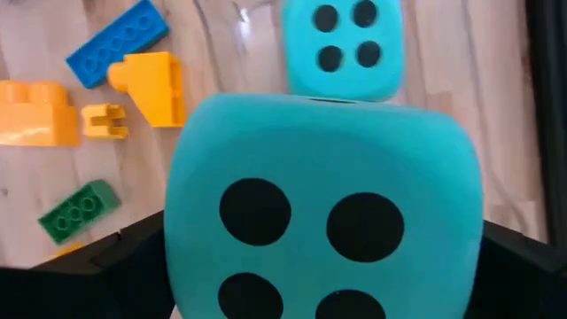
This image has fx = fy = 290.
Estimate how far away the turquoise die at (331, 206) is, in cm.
6.8
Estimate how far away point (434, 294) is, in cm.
6.5
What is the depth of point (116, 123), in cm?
27.8
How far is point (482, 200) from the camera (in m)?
0.064
